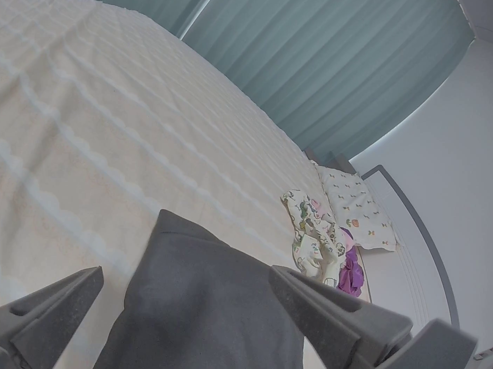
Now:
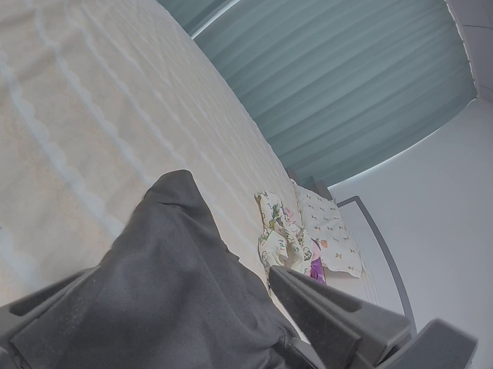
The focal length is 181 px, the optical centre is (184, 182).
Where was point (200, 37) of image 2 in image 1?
[189, 34]
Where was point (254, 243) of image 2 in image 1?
[289, 252]
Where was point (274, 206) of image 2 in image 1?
[302, 204]
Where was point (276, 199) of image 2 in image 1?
[302, 196]
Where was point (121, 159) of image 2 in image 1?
[153, 219]
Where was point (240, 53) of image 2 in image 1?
[234, 42]
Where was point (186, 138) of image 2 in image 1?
[206, 167]
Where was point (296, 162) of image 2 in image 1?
[312, 141]
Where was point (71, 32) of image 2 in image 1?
[63, 88]
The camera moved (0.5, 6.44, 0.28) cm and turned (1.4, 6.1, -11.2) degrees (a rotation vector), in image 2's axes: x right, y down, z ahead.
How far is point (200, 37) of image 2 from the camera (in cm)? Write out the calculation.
Same point in image 1: (189, 34)
Lens distortion: too large to triangulate
Depth ~ 121.3 cm
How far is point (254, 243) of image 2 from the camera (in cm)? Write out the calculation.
Same point in image 1: (289, 252)
Lens distortion: too large to triangulate
Depth ~ 34.9 cm
